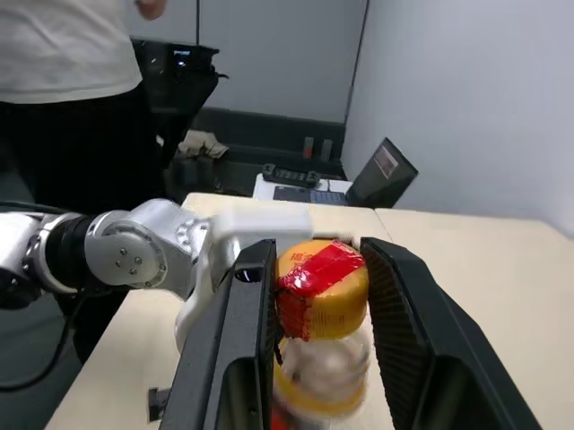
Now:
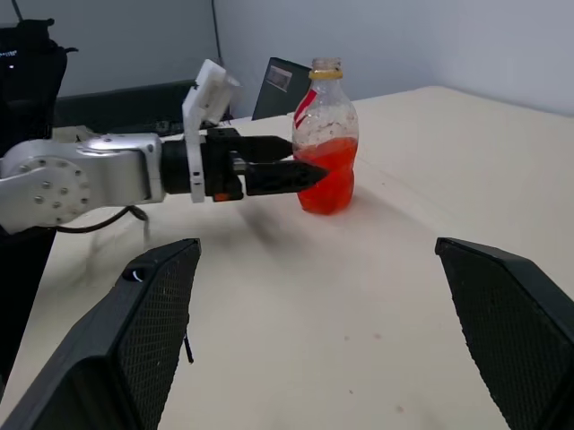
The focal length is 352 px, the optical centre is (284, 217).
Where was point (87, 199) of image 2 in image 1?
[161, 278]
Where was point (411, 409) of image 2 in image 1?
out of view
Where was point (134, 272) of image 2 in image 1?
on the gripper
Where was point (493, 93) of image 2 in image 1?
out of view
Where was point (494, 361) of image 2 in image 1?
on the gripper
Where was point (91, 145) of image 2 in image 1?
[177, 235]
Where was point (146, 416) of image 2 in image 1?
on the gripper
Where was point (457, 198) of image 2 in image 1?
hidden
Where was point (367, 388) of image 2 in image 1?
out of view
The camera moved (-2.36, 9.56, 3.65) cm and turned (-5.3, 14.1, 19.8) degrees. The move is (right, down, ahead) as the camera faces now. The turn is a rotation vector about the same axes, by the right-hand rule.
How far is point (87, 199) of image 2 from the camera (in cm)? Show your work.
Same point in image 1: (161, 278)
Lens distortion: small
Without the rotation = (161, 278) rotated by (5.3, -14.1, -19.8) degrees = (84, 308)
Shift in y = 308 − 199 = 109 px
Pixels from centre = 308 − 217 = 91 px
Depth = (focal length × move down − pixels from centre × move ahead) / shift = (352 × 9.56 − 91 × 3.65) / 109 = (3365.12 − 332.15) / 109 = 3032.97 / 109 = 27.8 cm
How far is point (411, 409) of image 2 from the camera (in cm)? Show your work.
Same point in image 1: out of view, so can't triangulate
Depth by eye ≈ 20.0 cm
